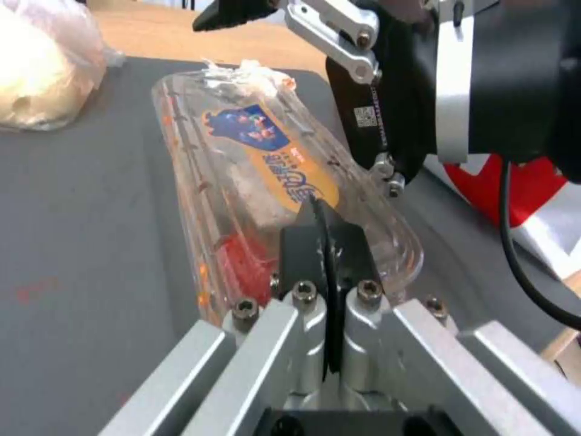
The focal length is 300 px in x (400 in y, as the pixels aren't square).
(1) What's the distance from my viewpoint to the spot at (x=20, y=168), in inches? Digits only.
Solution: 7.2
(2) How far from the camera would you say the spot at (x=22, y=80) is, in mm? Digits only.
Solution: 197
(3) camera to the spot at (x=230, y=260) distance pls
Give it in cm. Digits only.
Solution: 16.0
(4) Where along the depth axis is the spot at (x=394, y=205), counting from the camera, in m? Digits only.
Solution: 0.244
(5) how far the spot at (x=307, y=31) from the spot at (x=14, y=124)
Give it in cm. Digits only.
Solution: 20.9
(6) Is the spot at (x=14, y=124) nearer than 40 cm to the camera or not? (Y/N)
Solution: Y
